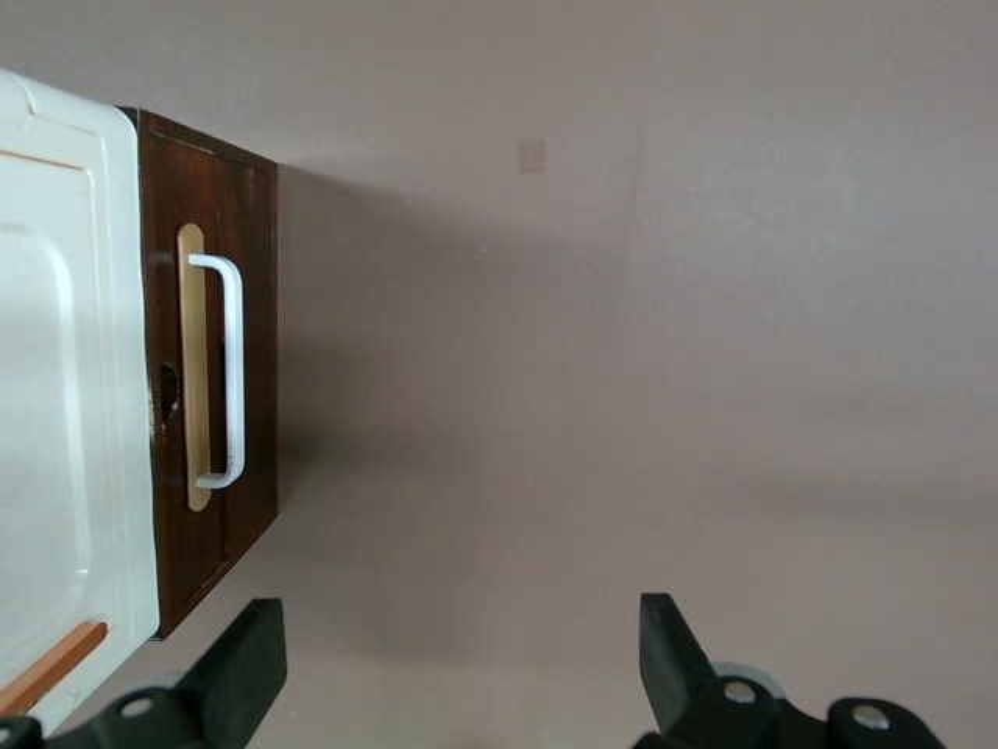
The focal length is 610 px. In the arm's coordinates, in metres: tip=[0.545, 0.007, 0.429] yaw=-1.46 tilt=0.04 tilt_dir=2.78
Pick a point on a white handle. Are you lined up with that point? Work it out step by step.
White handle: pixel (226, 269)
Going straight down, the gripper lands at: (496, 347)
Gap right in the picture: about -0.180 m
Gap up in the picture: about 0.078 m
Picture right, in the arm's axes = (cos(yaw), sin(yaw)) = (cos(-1.46), sin(-1.46)) = (0.111, -0.994)
Picture up, in the arm's axes = (-sin(yaw), cos(yaw)) = (0.994, 0.111)
Move = gap right * picture right + gap up * picture up = -0.180 * (0.111, -0.994) + 0.078 * (0.994, 0.111) = (0.058, 0.188) m
New position = tip + move = (0.545, 0.007) + (0.058, 0.188) = (0.603, 0.195) m
Distance to move = sqrt(0.058^2 + 0.188^2) = 0.197 m
Lined up (within 0.02 m)? 0.197 >= 0.02, so no
